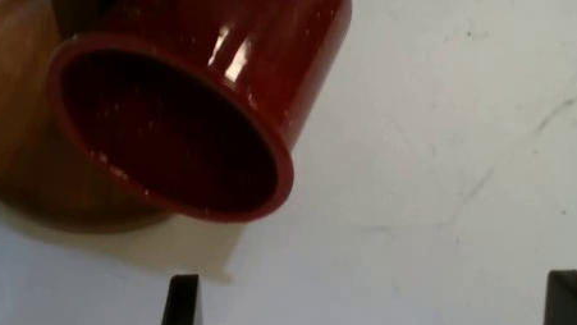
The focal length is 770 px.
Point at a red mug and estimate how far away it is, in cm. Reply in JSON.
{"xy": [186, 94], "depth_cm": 34.4}
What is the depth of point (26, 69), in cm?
38.7
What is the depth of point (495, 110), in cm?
39.6
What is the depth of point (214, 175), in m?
0.328
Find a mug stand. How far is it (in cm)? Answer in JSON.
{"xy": [10, 143], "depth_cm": 36.7}
